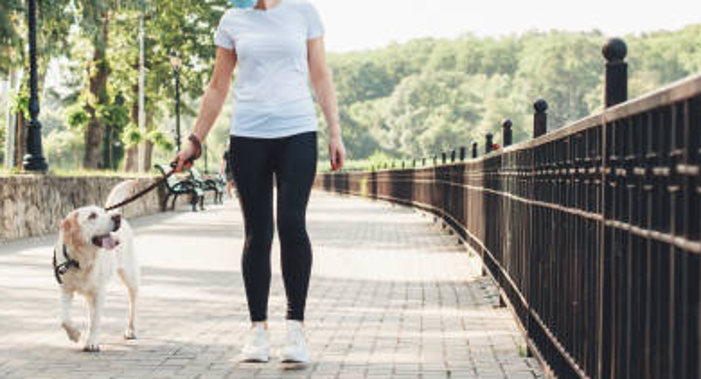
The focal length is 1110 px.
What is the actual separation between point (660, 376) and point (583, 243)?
4.86 ft

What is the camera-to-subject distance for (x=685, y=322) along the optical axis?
2685 millimetres

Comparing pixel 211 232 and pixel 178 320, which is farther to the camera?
pixel 211 232

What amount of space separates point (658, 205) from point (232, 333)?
176 inches

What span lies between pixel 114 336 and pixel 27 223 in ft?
34.1

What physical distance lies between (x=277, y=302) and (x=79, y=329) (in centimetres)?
220

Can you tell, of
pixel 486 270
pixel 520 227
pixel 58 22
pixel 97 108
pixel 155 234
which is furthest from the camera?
pixel 97 108

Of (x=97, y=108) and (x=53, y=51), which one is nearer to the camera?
(x=53, y=51)

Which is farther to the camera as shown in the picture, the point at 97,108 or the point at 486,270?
the point at 97,108

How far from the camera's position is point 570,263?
480 centimetres

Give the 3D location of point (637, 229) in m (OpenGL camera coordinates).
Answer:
(0.85, -0.12, -3.33)

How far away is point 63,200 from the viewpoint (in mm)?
19227

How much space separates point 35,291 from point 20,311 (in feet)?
4.30

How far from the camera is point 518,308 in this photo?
6983mm

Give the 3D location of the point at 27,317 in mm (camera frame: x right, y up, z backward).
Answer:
(-2284, -903, -7847)

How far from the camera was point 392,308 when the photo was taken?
8.49 metres

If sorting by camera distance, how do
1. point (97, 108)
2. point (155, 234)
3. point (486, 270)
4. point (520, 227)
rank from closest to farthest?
point (520, 227) → point (486, 270) → point (155, 234) → point (97, 108)

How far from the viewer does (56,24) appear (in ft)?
79.4

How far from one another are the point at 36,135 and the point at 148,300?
435 inches

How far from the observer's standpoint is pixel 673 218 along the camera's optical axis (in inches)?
111

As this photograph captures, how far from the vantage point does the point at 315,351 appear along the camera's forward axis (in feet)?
21.0

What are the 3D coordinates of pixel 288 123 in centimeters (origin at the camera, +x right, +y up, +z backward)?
(-32, 34, -573)

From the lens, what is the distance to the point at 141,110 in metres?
45.5
